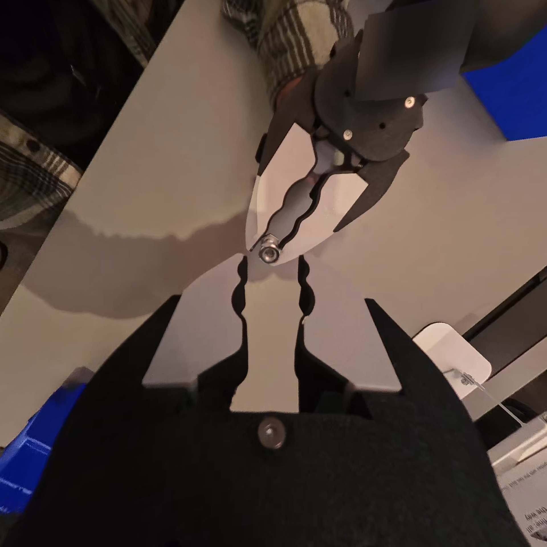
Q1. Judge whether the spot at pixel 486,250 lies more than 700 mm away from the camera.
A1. no

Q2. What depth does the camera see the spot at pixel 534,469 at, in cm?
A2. 22.7 cm

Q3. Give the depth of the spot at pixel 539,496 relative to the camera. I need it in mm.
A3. 217 mm

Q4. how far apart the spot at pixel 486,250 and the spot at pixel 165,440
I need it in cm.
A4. 44.9 cm

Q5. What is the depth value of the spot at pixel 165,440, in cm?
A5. 4.7 cm

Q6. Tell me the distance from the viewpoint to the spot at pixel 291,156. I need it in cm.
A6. 15.6 cm

